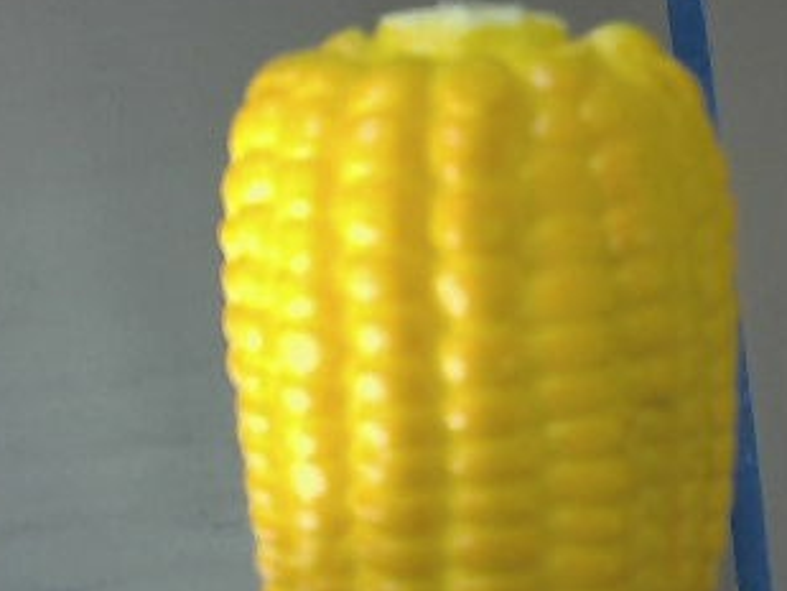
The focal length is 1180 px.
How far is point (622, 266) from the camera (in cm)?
10.1
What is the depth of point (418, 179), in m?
0.10
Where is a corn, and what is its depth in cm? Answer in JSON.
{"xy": [477, 233], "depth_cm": 9.9}
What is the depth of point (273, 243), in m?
0.11
